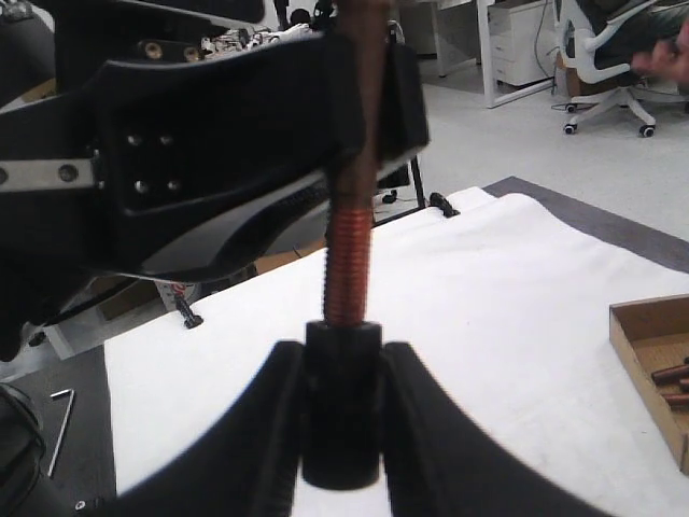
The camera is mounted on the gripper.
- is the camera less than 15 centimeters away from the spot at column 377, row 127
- yes
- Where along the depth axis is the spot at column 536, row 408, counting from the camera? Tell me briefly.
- 45.6 centimeters, roughly.
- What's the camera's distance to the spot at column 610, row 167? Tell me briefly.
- Maybe 258.6 centimeters.
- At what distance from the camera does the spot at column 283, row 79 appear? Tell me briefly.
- Roughly 10.6 centimeters.
